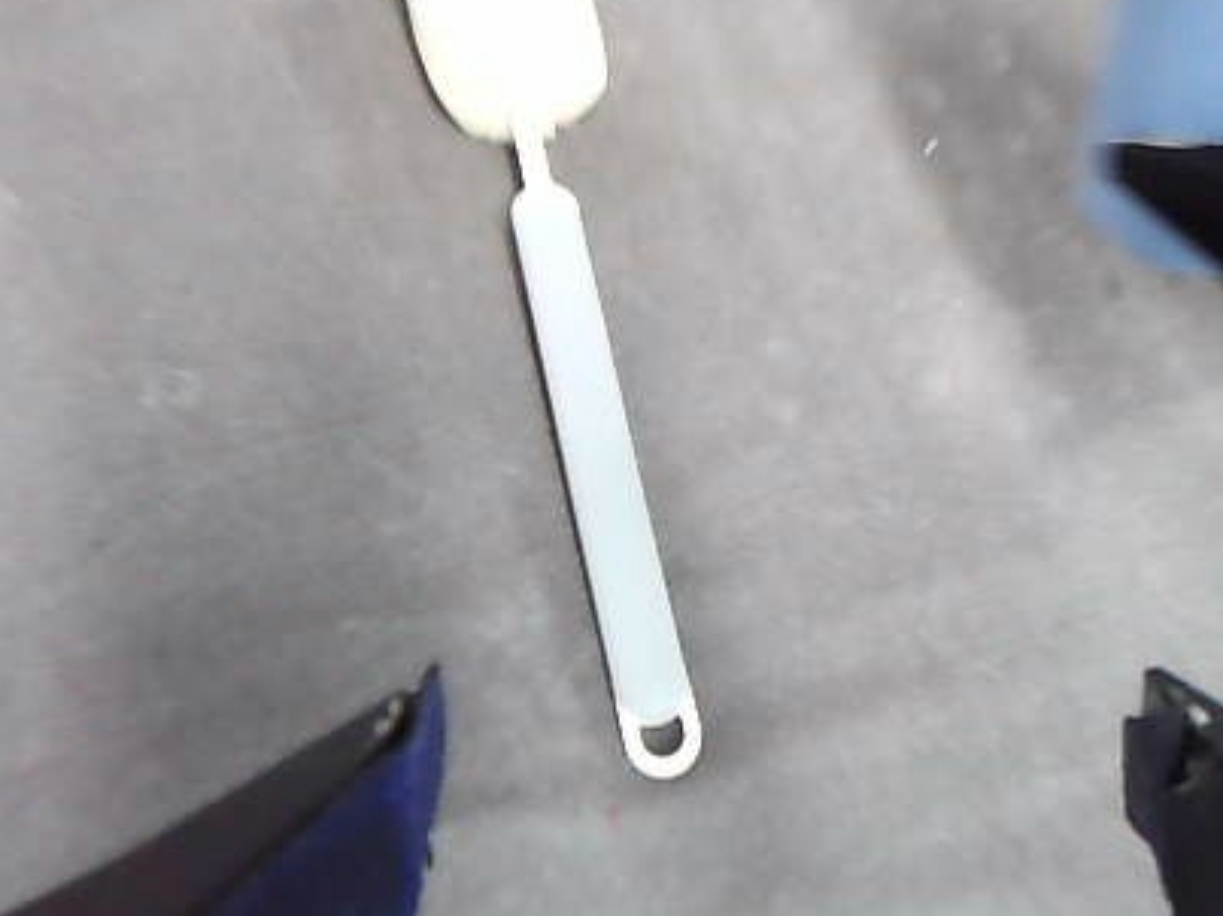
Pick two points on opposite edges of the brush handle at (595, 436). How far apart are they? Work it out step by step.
True span ≈ 17.2 cm
Edge pixels: (538, 179), (670, 774)
Span in the image = √((670 - 538)² + (774 - 179)²) = 609 px
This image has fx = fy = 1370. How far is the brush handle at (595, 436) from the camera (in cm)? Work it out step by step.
Depth = focal length · true span / span in the image = 1370 · 17.2 / 609 = 38.7 cm
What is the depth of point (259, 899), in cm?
9.4
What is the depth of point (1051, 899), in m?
0.352
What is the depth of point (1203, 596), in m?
0.411
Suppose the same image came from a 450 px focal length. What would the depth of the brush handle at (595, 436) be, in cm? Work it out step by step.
Depth = focal length · true span / span in the image = 450 · 17.2 / 609 = 12.7 cm
